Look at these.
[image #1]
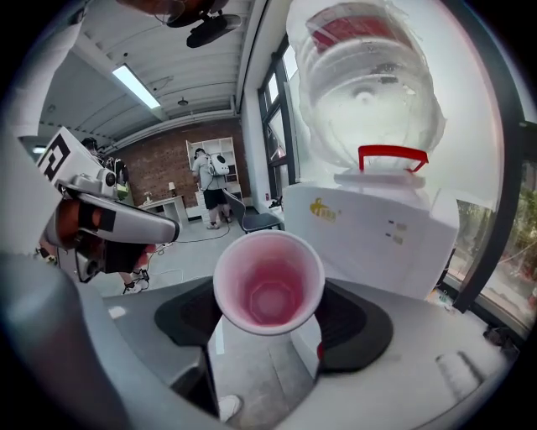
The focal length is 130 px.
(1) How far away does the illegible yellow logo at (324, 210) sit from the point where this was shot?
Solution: 17.0 cm.
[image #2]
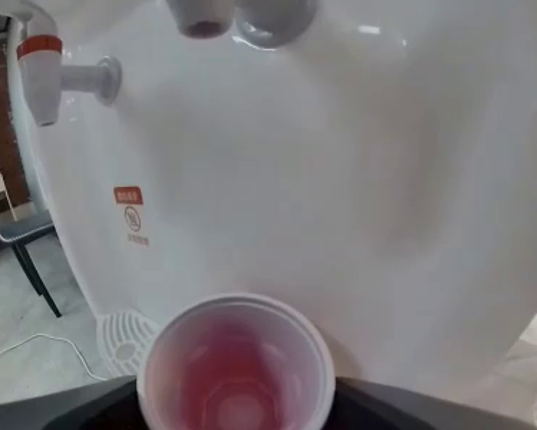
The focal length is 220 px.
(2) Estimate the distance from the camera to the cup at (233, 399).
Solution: 7.9 cm.
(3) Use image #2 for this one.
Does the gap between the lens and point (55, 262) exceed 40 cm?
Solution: Yes.
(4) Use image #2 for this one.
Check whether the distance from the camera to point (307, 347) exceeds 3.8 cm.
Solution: Yes.
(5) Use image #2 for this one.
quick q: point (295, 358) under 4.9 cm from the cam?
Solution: No.
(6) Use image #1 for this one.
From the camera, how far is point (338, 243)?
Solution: 15.4 cm.
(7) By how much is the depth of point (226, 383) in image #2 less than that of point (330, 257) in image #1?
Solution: 9.4 cm.
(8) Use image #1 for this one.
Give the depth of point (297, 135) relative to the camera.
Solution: 133.2 cm.
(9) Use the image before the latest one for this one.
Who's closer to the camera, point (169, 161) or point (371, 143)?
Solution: Point (371, 143).
